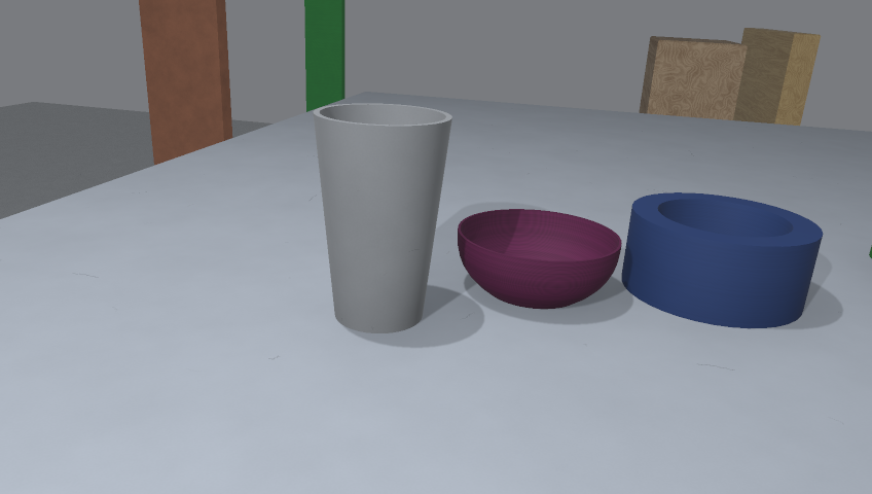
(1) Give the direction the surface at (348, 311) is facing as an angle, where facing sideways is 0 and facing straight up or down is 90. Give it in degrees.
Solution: ~6 deg
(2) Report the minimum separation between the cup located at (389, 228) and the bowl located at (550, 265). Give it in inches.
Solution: ~1.0 inches
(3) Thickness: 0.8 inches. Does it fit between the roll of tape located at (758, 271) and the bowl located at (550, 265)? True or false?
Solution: False
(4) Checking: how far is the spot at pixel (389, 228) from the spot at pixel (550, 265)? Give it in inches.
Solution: ~3.5 inches
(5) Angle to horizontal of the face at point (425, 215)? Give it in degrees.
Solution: ~84 deg
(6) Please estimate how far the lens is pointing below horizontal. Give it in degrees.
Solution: ~20 deg
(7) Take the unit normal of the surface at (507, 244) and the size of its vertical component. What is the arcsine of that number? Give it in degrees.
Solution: ~32 deg
